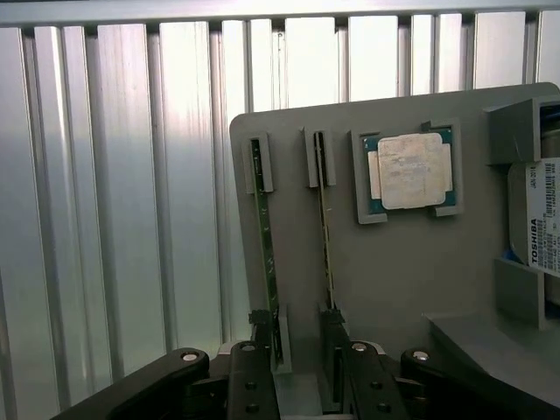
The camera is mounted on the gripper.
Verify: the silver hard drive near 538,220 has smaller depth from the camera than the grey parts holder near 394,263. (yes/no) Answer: yes
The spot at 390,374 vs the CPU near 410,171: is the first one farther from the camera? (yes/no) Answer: no
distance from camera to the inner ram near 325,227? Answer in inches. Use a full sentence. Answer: The inner ram near 325,227 lies at roughly 7.8 inches from the camera.
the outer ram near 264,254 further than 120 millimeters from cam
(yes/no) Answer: yes
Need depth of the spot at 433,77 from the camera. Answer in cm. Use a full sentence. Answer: The spot at 433,77 sits 21.9 centimeters from the camera.
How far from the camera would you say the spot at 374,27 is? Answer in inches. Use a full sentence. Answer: The spot at 374,27 lies at roughly 8.5 inches from the camera.
